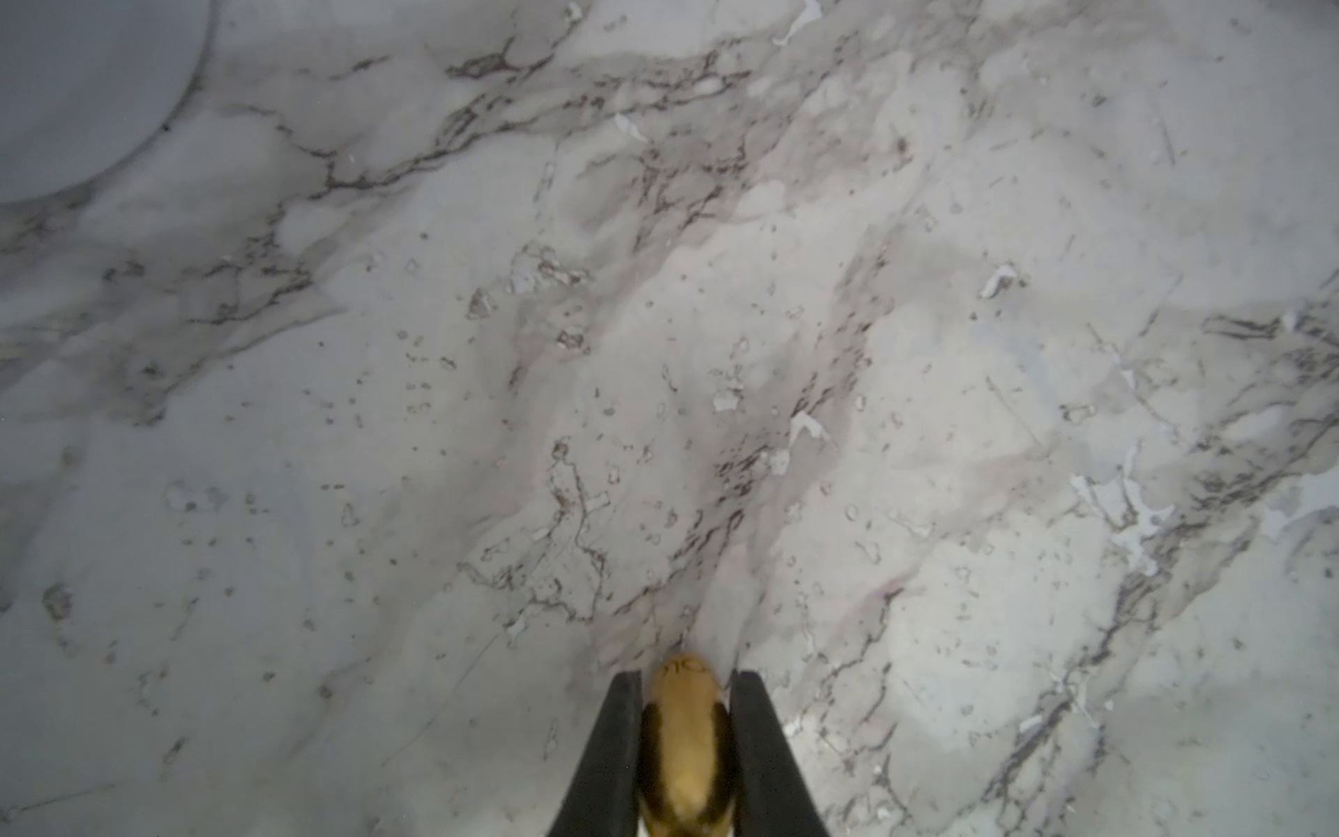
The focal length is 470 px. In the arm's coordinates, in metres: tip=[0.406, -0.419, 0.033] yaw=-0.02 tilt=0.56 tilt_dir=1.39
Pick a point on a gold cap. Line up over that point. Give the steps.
Gold cap: pixel (685, 732)
Spot straight below the gripper: (676, 692)
Gap right in the picture ≈ 0.000 m
Gap up in the picture ≈ 0.002 m
Picture right, in the arm's axes = (cos(yaw), sin(yaw)) = (cos(-0.02), sin(-0.02)) = (1.000, -0.020)
Picture up, in the arm's axes = (-sin(yaw), cos(yaw)) = (0.020, 1.000)
Move = gap right · picture right + gap up · picture up = 0.000 · (1.000, -0.020) + 0.002 · (0.020, 1.000) = (0.000, 0.002) m
Target = tip + move = (0.406, -0.419) + (0.000, 0.002) = (0.406, -0.417) m
Length of the move = √(0.000² + 0.002²) = 0.002 m
Already lined up (within 0.02 m)? 0.002 < 0.02, so yes
